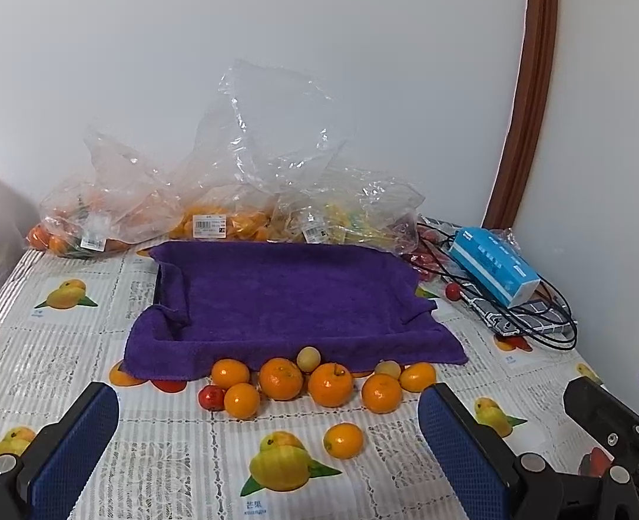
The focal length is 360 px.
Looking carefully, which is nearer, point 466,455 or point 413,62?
point 466,455

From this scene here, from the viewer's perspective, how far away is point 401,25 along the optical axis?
1.862ft

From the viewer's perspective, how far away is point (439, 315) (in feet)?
1.649

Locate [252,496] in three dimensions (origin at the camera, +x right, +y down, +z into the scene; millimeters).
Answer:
(-47, 184, 235)

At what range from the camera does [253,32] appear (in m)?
0.517

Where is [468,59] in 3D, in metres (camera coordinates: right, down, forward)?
(0.323, -0.417, 0.627)

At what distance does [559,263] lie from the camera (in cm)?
64.3

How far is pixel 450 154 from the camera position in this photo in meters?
0.731

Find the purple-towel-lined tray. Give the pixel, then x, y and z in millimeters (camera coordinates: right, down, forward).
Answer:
[294,298], at (-33, 50, 471)

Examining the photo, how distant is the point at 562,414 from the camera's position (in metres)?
0.362

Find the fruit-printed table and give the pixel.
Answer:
(182, 469)

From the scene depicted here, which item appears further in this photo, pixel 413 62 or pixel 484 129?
pixel 484 129

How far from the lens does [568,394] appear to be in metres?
0.129

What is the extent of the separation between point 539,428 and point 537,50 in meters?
0.748

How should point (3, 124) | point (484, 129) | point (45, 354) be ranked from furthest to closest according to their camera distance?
point (484, 129)
point (3, 124)
point (45, 354)

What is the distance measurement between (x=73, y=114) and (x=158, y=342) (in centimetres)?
47.4

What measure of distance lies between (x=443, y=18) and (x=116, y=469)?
848 millimetres

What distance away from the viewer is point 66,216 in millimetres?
423

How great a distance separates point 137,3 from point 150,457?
643 millimetres
